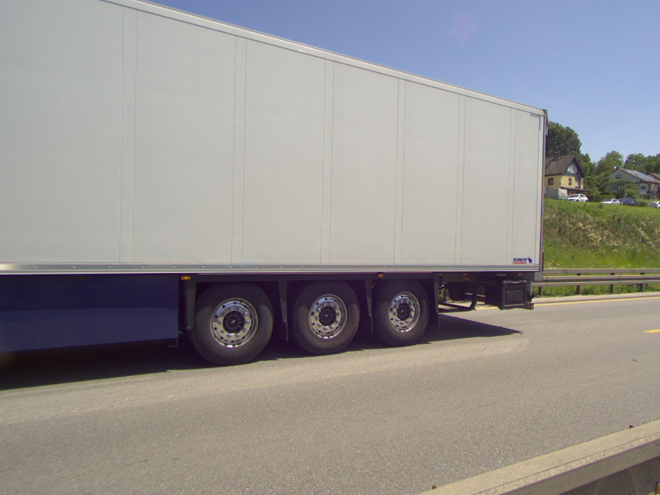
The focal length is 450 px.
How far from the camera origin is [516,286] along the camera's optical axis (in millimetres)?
8362

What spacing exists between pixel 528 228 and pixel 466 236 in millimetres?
1525

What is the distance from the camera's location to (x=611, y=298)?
13.4 metres

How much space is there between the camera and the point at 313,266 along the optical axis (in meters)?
6.13

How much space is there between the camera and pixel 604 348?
6.68 meters

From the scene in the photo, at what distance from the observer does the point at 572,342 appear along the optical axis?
701 centimetres

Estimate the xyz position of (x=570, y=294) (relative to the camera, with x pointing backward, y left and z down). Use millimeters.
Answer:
(-13779, -7635, 1423)

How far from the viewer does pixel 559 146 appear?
8.29 m

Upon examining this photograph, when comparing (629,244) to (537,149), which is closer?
(537,149)

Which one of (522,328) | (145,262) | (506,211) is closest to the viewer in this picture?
(145,262)

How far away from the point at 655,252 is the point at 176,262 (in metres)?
39.8

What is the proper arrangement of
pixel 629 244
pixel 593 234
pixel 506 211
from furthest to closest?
pixel 593 234 → pixel 629 244 → pixel 506 211

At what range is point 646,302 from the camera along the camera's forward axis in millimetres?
12432

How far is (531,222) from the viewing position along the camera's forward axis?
7.99m

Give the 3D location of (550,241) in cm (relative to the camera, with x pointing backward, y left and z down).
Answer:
(-826, -419, -10)

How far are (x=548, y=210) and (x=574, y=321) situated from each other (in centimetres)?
256

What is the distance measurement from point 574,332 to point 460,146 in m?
3.95

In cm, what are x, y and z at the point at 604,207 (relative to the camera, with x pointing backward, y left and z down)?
(-4657, -2956, -411)

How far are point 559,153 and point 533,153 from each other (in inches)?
30.0

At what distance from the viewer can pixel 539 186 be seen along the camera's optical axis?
8.05 metres

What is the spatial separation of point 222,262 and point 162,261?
2.17 feet

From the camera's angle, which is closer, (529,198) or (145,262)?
(145,262)

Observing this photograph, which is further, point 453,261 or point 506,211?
point 506,211
